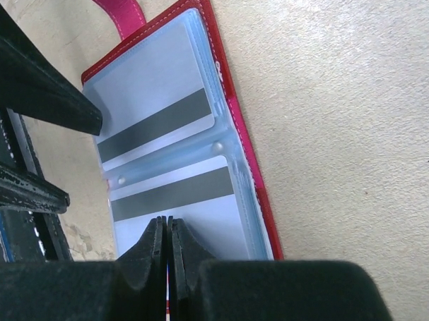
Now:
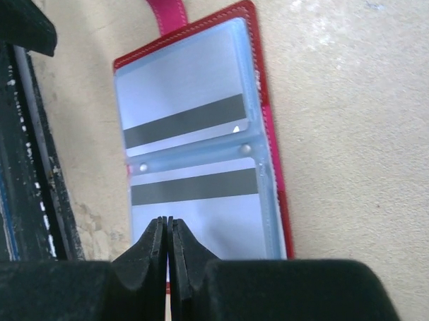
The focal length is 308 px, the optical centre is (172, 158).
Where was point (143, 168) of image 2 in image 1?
[121, 181]
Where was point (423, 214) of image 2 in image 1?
[418, 196]
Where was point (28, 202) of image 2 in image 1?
[23, 229]
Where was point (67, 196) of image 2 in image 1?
[58, 219]
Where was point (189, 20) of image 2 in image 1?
[147, 20]
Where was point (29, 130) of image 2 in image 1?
[17, 156]
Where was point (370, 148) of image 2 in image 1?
[348, 128]
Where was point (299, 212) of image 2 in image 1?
[282, 209]
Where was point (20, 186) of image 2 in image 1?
[15, 214]
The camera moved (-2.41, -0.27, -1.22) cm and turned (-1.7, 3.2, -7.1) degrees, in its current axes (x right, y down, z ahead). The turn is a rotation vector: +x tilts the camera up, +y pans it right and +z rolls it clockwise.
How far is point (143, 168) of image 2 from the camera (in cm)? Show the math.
Same point in image 1: (121, 181)
Lens distortion: small
With the camera's turn undone = (121, 181) rotated by (1.7, -3.2, 7.1) degrees = (101, 164)
Parallax in x = 101 - 143 = -42 px
Pixels from centre = 101 - 172 = -71 px
Depth = (focal length * move right - pixels from centre * move ahead) / parallax = (308 * (-2.41) - (-71) * (-1.22)) / (-42) = (-742.28 - 86.62) / (-42) = -828.9 / (-42) = 19.7 cm
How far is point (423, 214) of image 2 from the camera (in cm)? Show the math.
Same point in image 1: (418, 196)
Lens distortion: too large to triangulate
Depth ≈ 12.2 cm
